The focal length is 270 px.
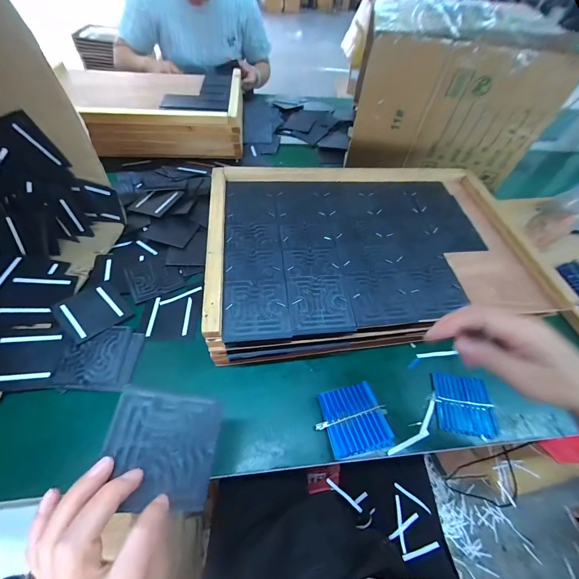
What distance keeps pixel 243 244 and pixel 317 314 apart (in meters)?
0.145

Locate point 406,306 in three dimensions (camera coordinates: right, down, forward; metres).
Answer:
(0.150, 0.022, 0.338)

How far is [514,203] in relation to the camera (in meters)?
0.540

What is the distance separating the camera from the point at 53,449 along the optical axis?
0.308m

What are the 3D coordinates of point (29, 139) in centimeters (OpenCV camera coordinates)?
(-37.3, -21.6, 39.0)

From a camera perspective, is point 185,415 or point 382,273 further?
point 382,273

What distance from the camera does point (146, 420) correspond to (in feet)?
0.689

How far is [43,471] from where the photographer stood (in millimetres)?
297

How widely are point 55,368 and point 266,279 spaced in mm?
290

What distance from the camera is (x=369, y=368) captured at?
1.233 feet

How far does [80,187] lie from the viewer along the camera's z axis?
446 millimetres

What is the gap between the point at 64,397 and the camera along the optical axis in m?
0.333

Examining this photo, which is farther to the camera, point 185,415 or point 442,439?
point 442,439

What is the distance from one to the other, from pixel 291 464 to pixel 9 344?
15.16 inches

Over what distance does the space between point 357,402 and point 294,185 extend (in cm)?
35.5

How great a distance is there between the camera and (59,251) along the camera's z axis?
44.7 centimetres

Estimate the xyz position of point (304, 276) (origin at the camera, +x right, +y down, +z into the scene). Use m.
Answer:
(0.021, -0.017, 0.353)

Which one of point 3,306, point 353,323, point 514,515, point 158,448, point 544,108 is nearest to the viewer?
point 158,448

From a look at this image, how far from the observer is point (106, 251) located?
46.2 cm

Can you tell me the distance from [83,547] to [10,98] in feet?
1.697

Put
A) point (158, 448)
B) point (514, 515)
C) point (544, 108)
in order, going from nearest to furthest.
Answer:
point (158, 448) → point (544, 108) → point (514, 515)

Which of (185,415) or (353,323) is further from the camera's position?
(353,323)

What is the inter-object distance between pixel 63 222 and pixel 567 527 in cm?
158.7
